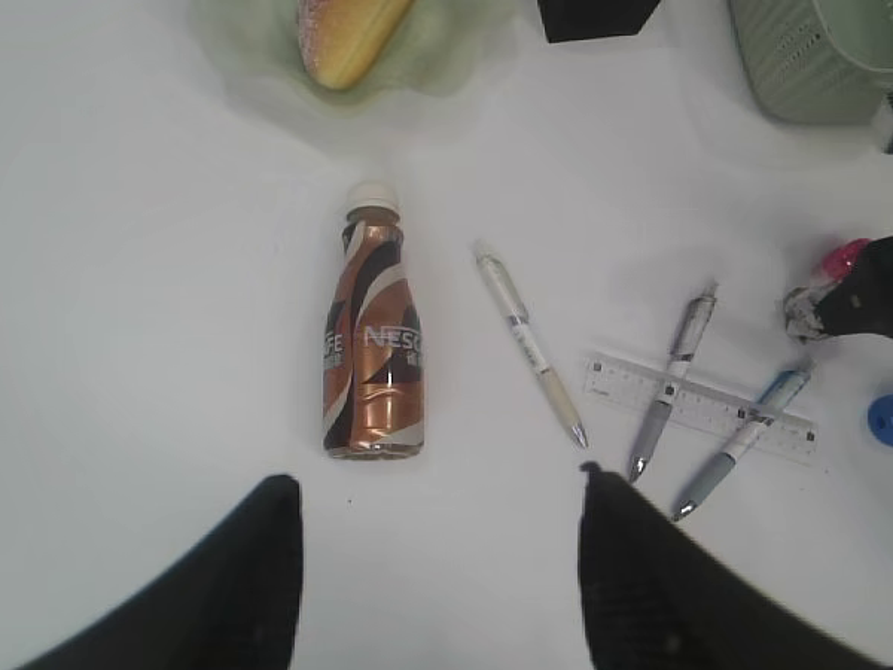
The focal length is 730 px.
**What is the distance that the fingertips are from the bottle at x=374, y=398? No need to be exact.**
Looks like 28 cm.

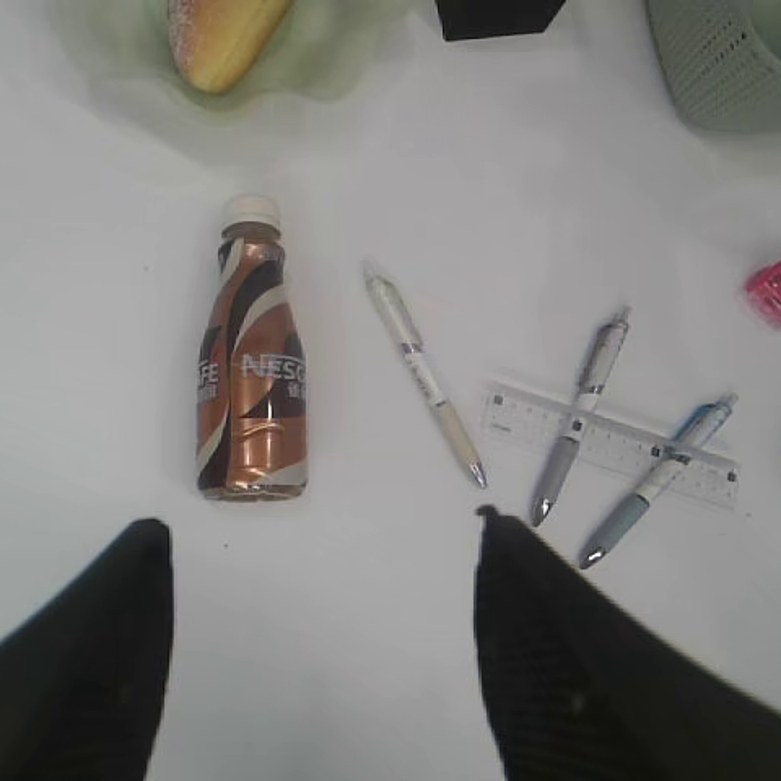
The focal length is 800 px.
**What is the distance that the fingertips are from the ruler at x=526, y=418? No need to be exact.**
Looks like 37 cm.

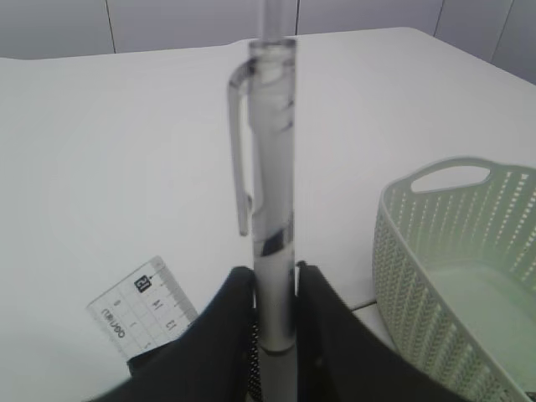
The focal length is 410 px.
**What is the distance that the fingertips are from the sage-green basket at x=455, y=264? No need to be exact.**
Looks like 27 cm.

